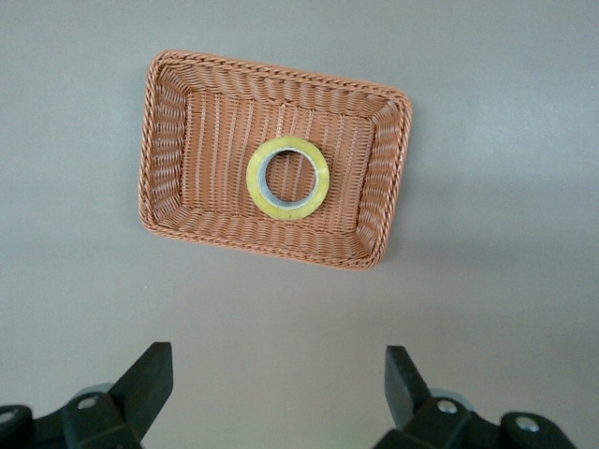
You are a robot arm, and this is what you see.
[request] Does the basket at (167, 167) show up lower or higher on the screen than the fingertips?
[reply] higher
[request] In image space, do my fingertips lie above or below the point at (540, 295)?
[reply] below
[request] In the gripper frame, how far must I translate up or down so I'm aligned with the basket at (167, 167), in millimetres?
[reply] up by 118
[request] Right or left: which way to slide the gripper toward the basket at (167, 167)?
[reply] left
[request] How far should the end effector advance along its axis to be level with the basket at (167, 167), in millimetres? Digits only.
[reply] 368
